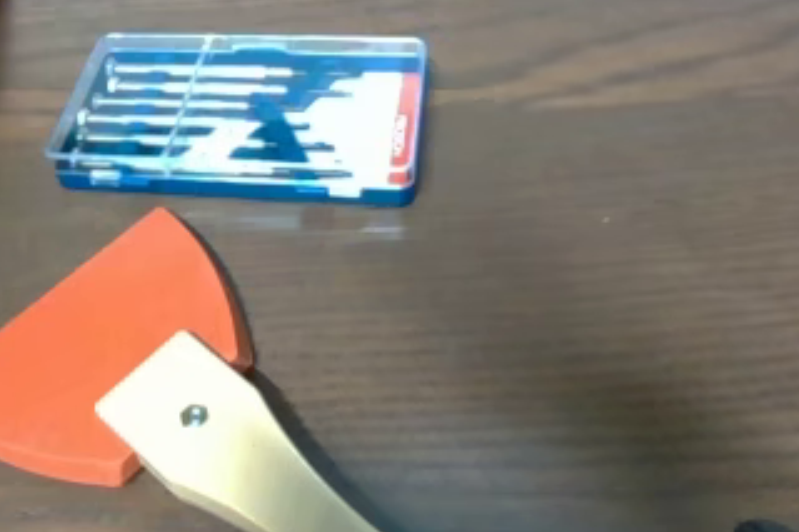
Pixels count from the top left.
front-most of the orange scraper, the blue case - The orange scraper
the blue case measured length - 131 millimeters
